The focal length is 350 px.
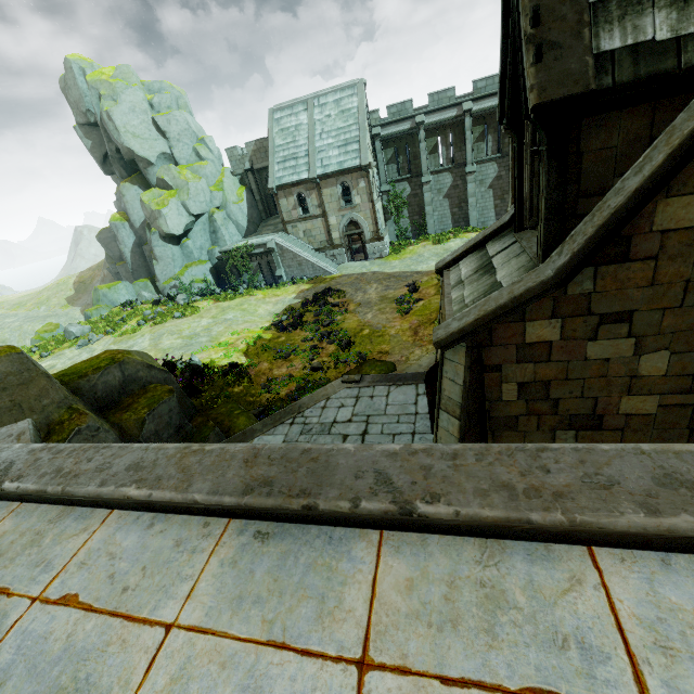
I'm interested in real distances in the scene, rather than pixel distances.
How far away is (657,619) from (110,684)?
10.1 ft

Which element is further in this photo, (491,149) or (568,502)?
(491,149)

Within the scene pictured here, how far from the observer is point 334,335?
19156 millimetres

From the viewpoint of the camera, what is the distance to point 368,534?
8.27 feet

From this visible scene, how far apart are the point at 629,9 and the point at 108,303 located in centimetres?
3582

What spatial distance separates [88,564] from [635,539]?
12.8 feet

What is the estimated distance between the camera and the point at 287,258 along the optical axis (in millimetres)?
29938

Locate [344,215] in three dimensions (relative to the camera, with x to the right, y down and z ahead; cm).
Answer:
(-23, -1126, 2966)

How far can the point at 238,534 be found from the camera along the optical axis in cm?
276

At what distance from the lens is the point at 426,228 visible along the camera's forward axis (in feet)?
107

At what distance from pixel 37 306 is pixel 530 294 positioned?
251 ft

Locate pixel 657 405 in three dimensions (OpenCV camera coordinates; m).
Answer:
(5.60, 1.05, 6.25)

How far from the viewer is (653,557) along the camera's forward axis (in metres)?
2.01

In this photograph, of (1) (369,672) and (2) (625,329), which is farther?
(2) (625,329)

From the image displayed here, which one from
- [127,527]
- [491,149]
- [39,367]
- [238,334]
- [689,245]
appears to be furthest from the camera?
[491,149]

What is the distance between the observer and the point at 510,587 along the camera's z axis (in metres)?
2.04

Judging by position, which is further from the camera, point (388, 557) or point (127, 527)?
point (127, 527)

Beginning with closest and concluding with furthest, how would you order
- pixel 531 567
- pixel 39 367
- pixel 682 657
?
pixel 682 657, pixel 531 567, pixel 39 367

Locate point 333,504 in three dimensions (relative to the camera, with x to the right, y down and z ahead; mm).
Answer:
(-99, 1149, 2527)

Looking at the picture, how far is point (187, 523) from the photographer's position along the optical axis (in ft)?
9.73

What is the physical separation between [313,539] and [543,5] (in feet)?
23.2

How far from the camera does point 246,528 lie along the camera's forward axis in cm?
279

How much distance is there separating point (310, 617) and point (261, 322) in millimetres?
22209
